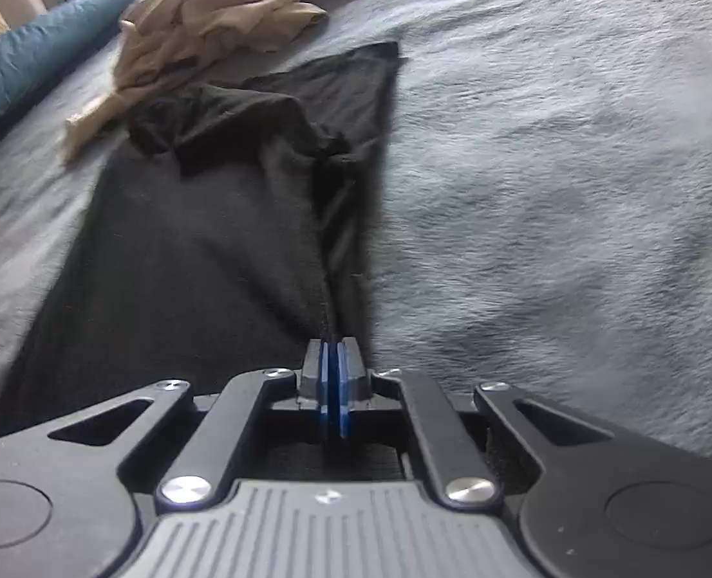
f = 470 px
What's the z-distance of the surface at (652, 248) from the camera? Approximately 15.5cm.
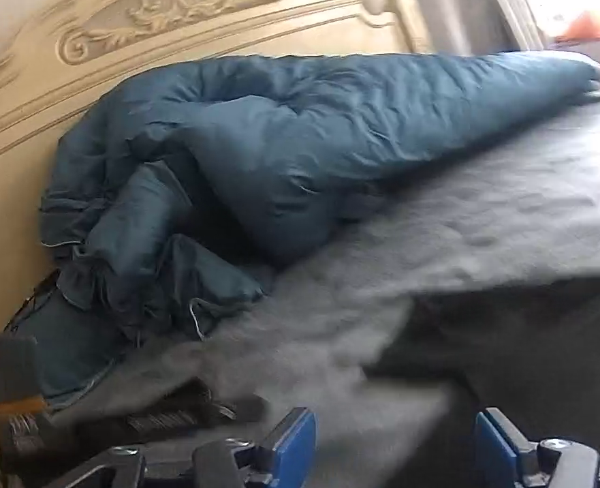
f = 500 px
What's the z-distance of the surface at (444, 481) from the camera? Approximately 31.9cm.
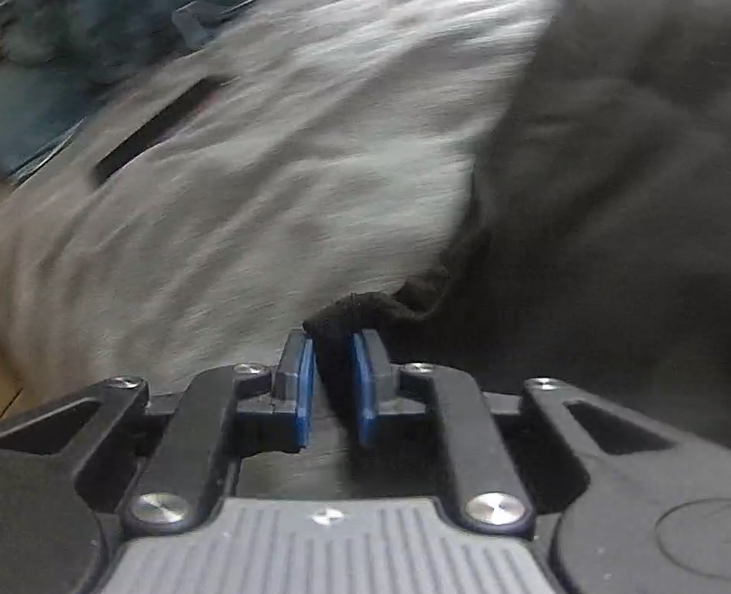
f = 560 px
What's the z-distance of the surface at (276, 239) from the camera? Approximately 27.1cm.
